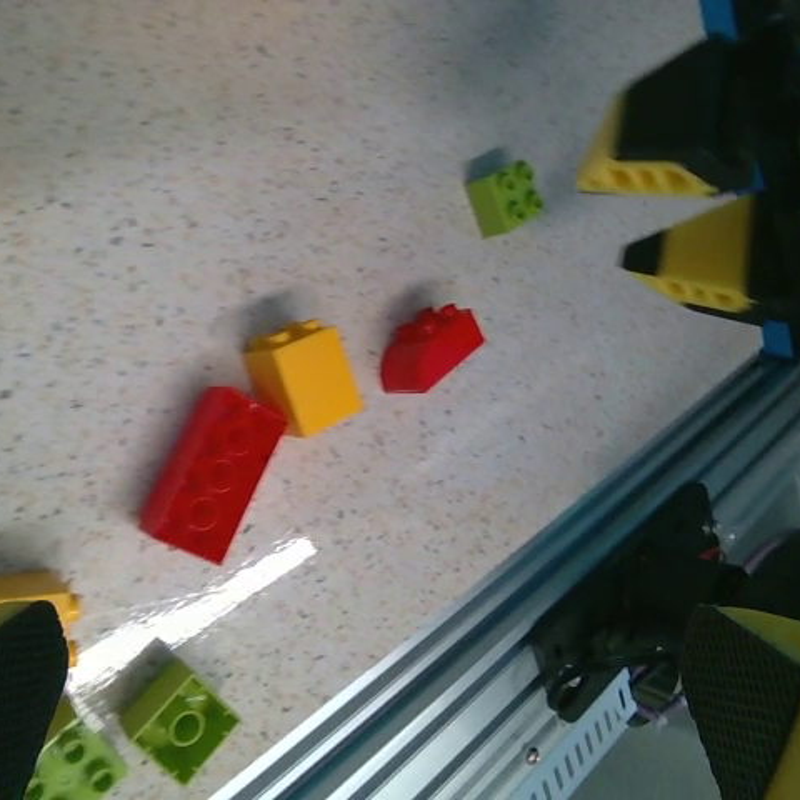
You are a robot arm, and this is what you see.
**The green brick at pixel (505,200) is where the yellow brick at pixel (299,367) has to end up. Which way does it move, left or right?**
right

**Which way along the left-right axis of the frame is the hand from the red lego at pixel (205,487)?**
right

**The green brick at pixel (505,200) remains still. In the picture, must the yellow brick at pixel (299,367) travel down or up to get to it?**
up

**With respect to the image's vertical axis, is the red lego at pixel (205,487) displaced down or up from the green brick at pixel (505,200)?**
down

